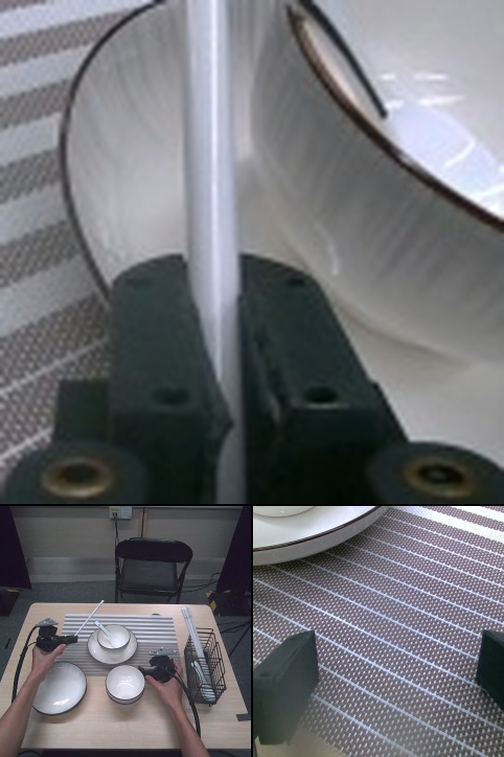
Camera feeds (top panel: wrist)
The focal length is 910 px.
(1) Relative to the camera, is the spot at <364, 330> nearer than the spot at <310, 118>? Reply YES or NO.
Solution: NO
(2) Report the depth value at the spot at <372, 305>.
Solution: 7.5 inches
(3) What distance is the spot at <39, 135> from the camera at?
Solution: 9.5 inches
